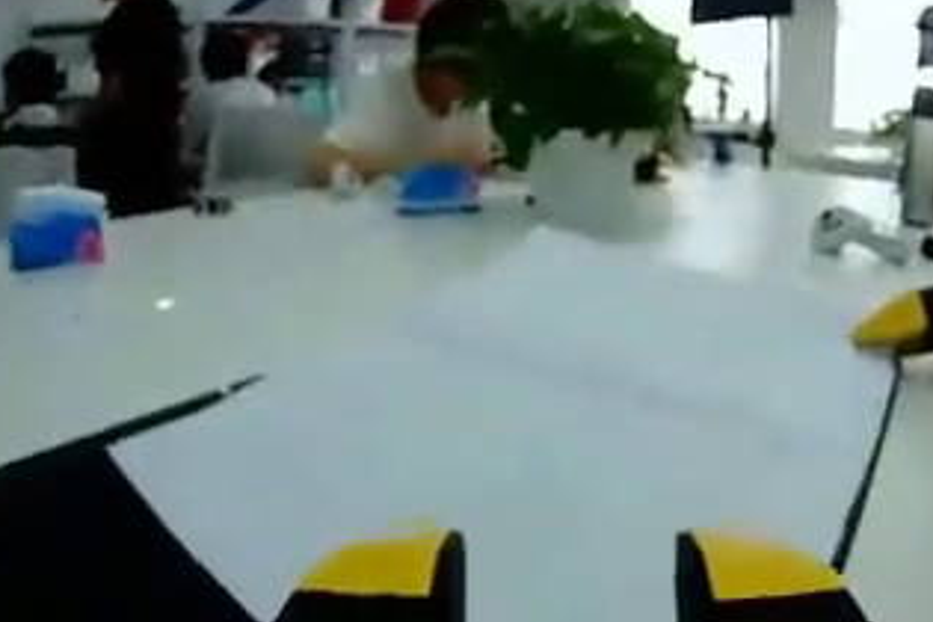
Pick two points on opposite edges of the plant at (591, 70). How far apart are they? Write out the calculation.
Physical size ≈ 25.0 cm
Endpoints: (485, 94), (676, 51)
Apparent size = √((676 − 485)² + (94 − 51)²) = 196 px
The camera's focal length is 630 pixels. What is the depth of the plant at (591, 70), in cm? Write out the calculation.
Distance from the camera = focal length × physical size ÷ apparent size = 630 × 25.0 ÷ 196 = 80.4 cm
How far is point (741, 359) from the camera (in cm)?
36.7
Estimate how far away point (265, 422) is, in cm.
28.4
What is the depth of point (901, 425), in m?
0.291
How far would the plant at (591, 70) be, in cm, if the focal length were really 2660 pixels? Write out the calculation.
Distance from the camera = focal length × physical size ÷ apparent size = 2660 × 25.0 ÷ 196 = 339.3 cm
